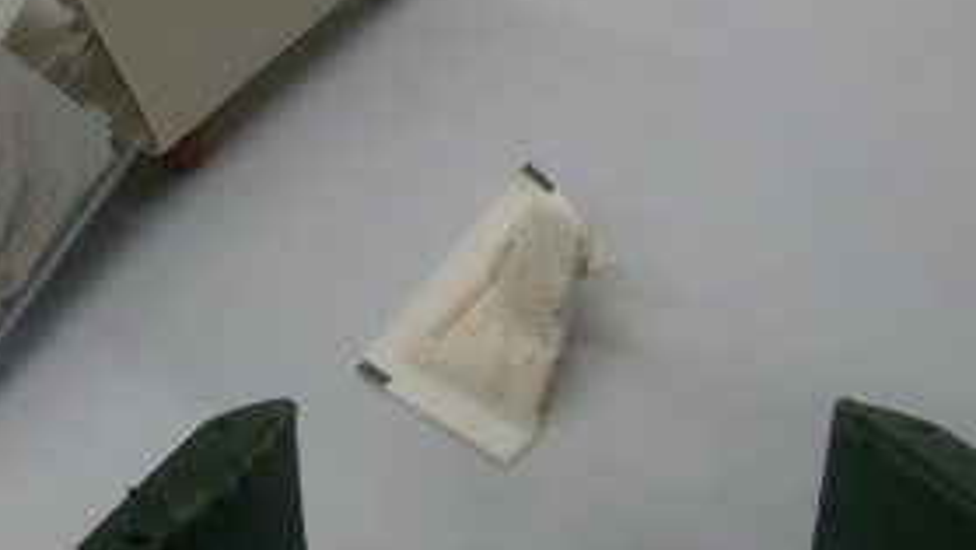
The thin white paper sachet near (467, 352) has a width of 5.5 centimeters.
